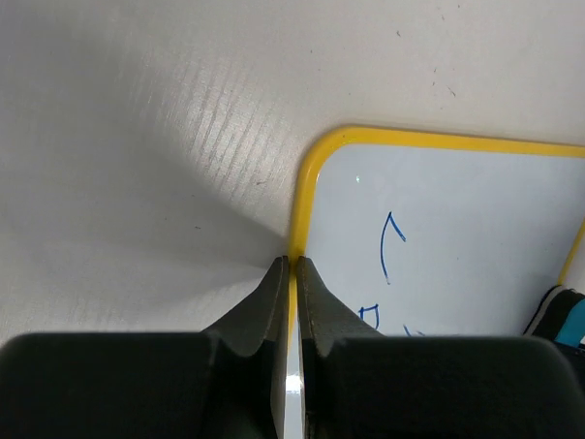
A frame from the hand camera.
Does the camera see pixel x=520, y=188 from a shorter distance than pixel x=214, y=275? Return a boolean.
False
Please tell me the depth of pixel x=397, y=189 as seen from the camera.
0.158 m
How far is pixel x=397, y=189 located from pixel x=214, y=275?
0.082 m
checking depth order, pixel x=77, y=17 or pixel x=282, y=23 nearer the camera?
Pixel x=77, y=17
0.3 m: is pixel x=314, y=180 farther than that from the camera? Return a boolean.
False
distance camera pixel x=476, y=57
0.156 m
